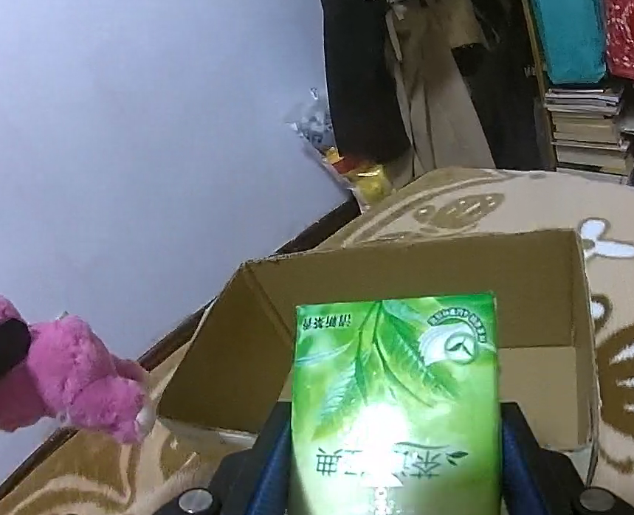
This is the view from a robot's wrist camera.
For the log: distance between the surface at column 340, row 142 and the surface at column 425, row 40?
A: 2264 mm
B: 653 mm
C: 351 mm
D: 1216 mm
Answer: C
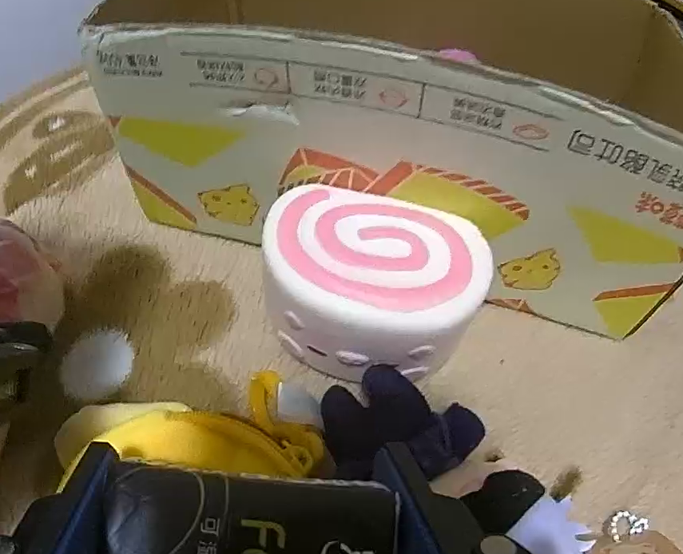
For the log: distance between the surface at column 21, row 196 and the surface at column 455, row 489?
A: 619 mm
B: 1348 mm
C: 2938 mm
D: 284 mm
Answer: D
